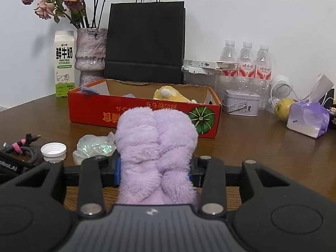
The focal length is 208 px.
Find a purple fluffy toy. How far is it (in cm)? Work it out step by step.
Location: (154, 149)
Edge pixels: (120, 155), (192, 155)
Apparent span = 192 − 120 = 72 px
True span ≈ 3.9 cm
Distance = focal length × true span ÷ apparent span = 208 × 3.9 ÷ 72 = 11.3 cm
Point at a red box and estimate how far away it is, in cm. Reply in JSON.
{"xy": [89, 108], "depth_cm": 43.7}
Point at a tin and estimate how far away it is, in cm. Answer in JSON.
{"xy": [242, 106], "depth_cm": 58.1}
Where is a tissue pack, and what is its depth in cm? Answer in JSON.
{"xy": [306, 118], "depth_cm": 42.3}
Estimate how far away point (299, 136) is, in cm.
41.5
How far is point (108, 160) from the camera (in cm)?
10.4
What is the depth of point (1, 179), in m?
0.202
